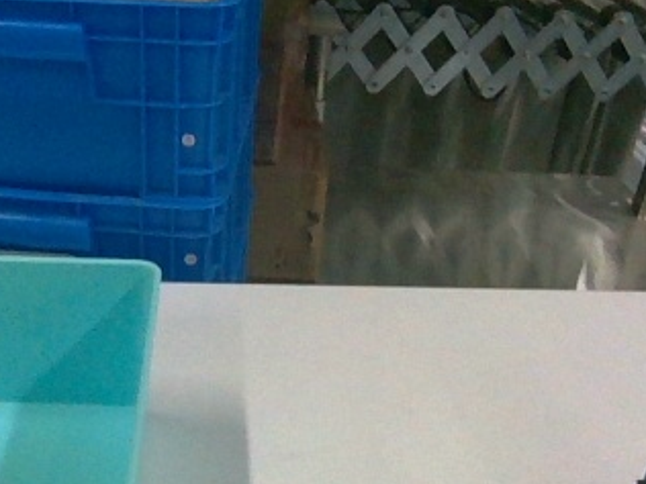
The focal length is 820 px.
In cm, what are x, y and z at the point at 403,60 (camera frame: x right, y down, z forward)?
(14.2, -33.3, 157.2)

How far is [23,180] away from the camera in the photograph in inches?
25.85

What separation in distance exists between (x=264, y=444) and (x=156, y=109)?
28.7 centimetres

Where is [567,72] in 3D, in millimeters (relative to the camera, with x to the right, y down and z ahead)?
(450, -316, 1640)

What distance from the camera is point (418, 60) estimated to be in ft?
5.170

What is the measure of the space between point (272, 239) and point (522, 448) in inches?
26.24

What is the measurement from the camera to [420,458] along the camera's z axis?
490mm

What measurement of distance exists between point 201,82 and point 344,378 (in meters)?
0.250

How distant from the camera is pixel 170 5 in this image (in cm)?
59.8

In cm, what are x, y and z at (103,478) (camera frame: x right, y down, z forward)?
(-12.0, 13.0, 43.1)

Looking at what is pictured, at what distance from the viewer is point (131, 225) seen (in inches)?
26.33

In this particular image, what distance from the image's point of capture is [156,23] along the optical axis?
1.981 feet

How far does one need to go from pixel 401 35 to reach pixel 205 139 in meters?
0.974

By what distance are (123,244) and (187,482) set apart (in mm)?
286

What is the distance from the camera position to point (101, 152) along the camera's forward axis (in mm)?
647

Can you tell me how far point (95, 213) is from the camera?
662 millimetres

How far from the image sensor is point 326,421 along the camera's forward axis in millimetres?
506
